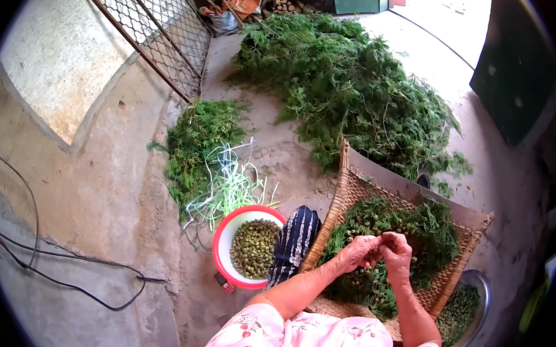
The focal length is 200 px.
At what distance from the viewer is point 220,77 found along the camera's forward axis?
5.430ft

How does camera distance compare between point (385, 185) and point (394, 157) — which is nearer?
point (385, 185)

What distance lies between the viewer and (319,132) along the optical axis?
1.05 meters

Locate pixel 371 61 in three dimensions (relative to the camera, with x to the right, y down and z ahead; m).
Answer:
(0.580, -0.680, 0.955)

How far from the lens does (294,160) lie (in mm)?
1077

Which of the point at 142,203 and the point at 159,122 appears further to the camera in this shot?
the point at 159,122

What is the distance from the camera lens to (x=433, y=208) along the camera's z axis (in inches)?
16.31

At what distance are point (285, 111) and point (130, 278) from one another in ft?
4.16

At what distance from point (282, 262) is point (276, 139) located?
0.84 meters

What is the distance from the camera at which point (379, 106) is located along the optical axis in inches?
35.45

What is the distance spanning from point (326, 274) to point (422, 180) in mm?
713

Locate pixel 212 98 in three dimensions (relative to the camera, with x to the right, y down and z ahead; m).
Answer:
(-0.549, -0.627, 1.489)

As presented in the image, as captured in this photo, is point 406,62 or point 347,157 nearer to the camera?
point 347,157

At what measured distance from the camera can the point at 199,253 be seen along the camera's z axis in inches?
36.00

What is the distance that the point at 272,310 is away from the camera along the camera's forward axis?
0.29 m

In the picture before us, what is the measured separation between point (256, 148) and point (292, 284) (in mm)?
896

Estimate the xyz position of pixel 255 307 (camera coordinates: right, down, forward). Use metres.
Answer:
(-0.040, 0.242, 0.290)

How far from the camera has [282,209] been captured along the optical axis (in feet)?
3.10

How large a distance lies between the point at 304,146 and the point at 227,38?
224.6 centimetres

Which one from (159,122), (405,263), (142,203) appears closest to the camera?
(405,263)

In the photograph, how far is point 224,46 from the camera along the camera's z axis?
2044 millimetres

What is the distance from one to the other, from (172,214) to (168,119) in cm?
66.4

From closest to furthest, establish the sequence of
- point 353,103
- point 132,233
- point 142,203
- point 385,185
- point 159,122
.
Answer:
point 385,185, point 132,233, point 142,203, point 353,103, point 159,122
